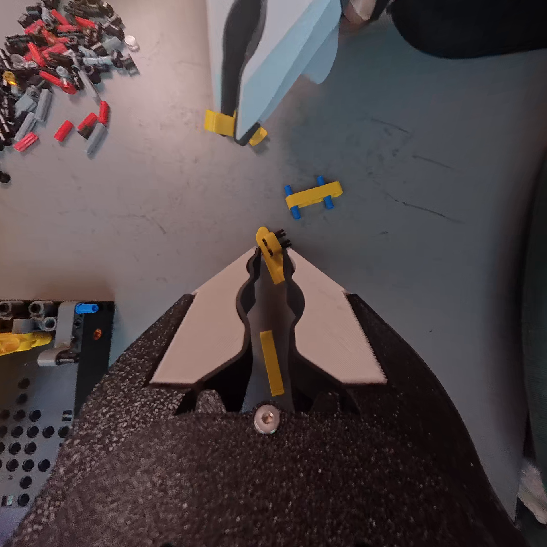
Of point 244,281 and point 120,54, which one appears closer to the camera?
point 244,281

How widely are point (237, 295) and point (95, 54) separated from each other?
0.217m

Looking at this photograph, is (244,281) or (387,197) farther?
(387,197)

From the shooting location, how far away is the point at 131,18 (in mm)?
178

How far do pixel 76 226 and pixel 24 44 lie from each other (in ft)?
0.465

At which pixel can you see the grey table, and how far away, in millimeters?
(148, 207), 162 millimeters

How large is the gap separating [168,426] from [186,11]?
275mm

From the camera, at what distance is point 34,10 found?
0.169 meters

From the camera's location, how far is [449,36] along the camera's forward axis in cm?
16.8

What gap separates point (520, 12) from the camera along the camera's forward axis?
0.162m

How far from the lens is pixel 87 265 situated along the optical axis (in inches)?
6.16

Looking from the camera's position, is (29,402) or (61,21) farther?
(61,21)

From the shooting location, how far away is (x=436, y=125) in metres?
0.172

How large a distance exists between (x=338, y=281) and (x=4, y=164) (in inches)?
9.83

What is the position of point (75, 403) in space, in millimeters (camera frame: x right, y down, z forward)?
(-107, 70, 124)

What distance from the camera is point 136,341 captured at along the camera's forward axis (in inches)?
2.97

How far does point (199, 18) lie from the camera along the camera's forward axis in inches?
7.04

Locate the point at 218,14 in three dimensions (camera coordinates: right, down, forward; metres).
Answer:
(-0.024, -0.113, 0.100)
